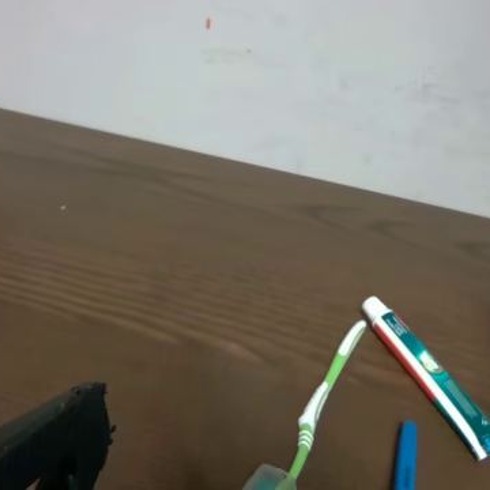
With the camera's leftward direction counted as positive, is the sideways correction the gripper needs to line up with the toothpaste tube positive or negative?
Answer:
Negative
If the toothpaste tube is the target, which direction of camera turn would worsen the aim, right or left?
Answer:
Left
